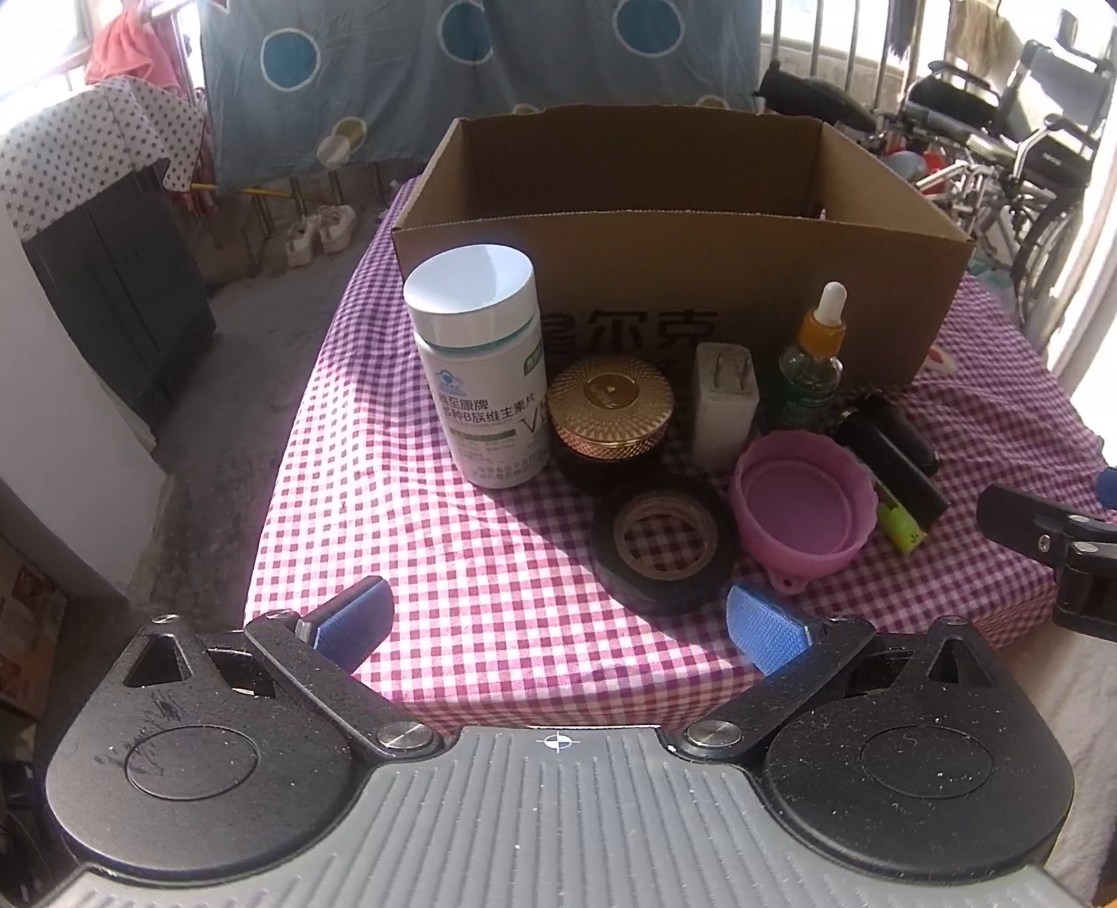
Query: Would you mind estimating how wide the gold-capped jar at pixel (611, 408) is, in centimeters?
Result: 5.2 cm
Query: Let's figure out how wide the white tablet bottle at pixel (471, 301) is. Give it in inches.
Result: 1.7 in
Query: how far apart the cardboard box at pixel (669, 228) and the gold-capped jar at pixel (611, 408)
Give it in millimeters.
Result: 81 mm
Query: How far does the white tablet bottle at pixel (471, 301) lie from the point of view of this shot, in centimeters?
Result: 16.8 cm
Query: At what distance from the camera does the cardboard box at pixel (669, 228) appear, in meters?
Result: 0.206 m
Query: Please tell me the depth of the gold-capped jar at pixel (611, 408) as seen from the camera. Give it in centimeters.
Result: 21.9 cm
